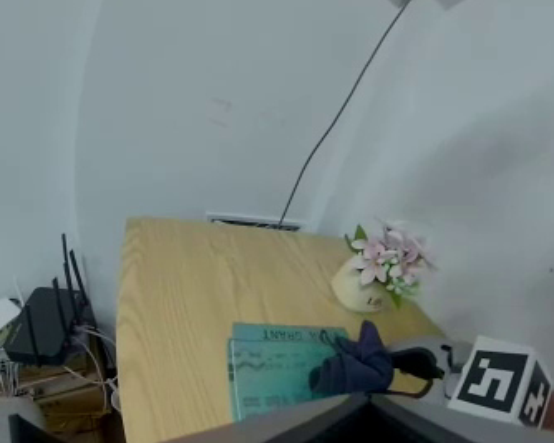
How much extra distance from the camera does the point at x=450, y=113 have compared with the book seen at x=269, y=364?
Answer:
approx. 10 in
Along the viewing direction, how far away is the point at x=165, y=193?
Answer:
approx. 27 in
Which sits in front relative to the camera, the point at x=264, y=357 or the point at x=179, y=90?
Answer:
the point at x=264, y=357
The point at x=252, y=319 — depth?
Answer:
approx. 15 in
Which is closer: the point at x=461, y=141, the point at x=471, y=407?
Answer:
the point at x=471, y=407
How far is the point at x=165, y=193 away from the book seen at x=269, y=364?
Answer:
approx. 22 in
